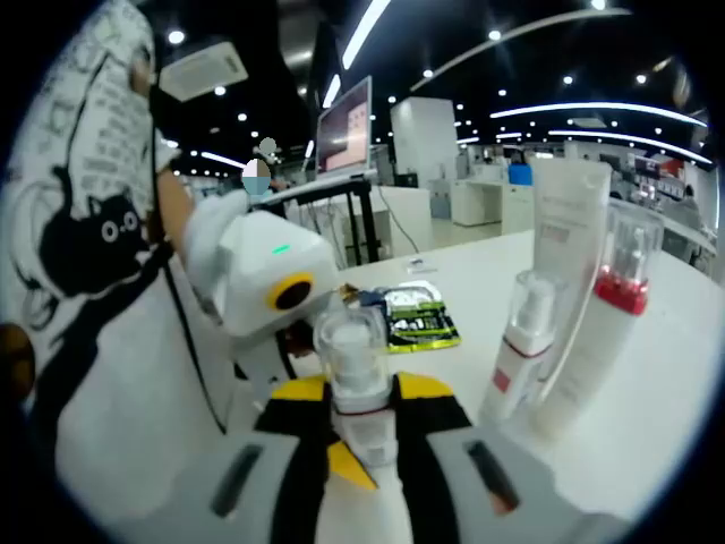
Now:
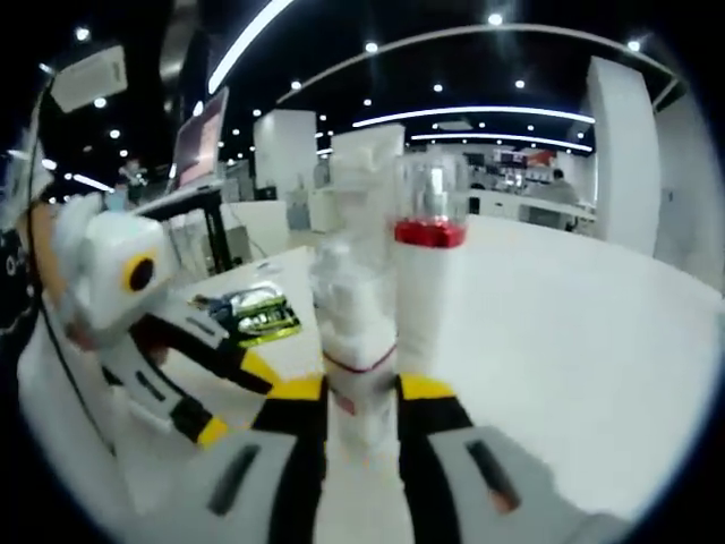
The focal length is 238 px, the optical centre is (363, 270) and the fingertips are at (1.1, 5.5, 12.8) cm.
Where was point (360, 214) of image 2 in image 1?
[561, 253]
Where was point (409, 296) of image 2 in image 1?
[589, 350]
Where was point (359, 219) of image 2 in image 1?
[559, 258]
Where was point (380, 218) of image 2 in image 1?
[580, 263]
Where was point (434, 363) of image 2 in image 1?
[584, 412]
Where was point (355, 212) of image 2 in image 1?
[556, 249]
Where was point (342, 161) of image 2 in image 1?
[548, 191]
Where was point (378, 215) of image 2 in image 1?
[579, 260]
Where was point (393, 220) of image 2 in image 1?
[594, 272]
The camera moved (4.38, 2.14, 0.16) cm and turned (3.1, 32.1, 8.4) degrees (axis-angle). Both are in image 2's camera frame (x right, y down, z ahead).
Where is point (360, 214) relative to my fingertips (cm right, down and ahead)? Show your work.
Match in image 1: (561, 253)
Lens distortion: too large to triangulate
Depth ≈ 15.2 cm
Right of the camera ≈ -0.1 cm
Down from the camera ≈ -3.7 cm
Offset = (right, down, depth) − fingertips = (-0.1, -3.7, 15.2) − (1.1, 5.5, 12.8) = (-1.2, -9.2, 2.4) cm
Would closing now pinch that exact spot? no
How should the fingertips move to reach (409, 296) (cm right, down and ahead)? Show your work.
Match in image 1: (589, 350)
Lens distortion: too large to triangulate
Depth ≈ 13.4 cm
Right of the camera = (x − centre x) × depth ÷ focal length = (409 − 363) × 13.4 ÷ 238 = 2.6 cm
Down from the camera = (y − centre y) × depth ÷ focal length = (296 − 270) × 13.4 ÷ 238 = 1.5 cm
Offset = (right, down, depth) − fingertips = (2.6, 1.5, 13.4) − (1.1, 5.5, 12.8) = (1.5, -4.0, 0.6) cm
Would closing now pinch that exact spot? no
